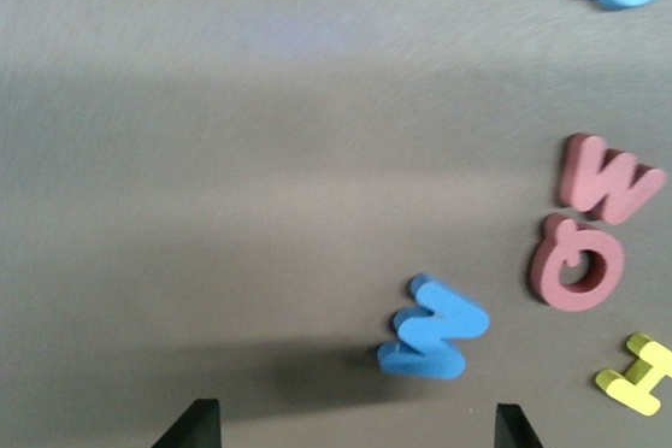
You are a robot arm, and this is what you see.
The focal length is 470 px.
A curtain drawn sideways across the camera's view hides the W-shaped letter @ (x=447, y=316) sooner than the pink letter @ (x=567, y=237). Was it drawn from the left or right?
left
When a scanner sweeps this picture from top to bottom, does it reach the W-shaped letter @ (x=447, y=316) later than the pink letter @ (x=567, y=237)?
yes
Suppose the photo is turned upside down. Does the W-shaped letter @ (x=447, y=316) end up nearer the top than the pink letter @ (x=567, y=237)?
yes
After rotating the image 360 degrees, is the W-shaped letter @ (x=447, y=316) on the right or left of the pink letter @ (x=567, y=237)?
left
